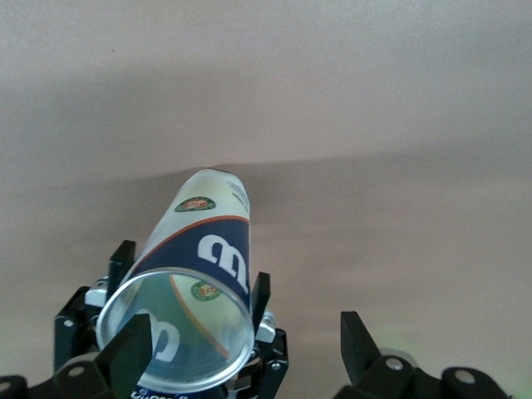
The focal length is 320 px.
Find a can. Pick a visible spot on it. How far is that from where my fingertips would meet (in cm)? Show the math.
Where the fingertips would meet: at (246, 317), depth ≈ 16.4 cm
Can: at (198, 347), depth ≈ 18.8 cm
Ahead = object depth - fingertip depth = 18.8 - 16.4 = 2.4 cm
Right of the fingertips ≈ -3.0 cm
Down from the fingertips ≈ 2.6 cm
Distance = √(ahead² + right² + down²) = √(2.4² + (-3.0)² + 2.6²) = 4.6 cm
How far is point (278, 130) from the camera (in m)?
0.324
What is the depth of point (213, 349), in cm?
18.7
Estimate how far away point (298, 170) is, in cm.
34.4
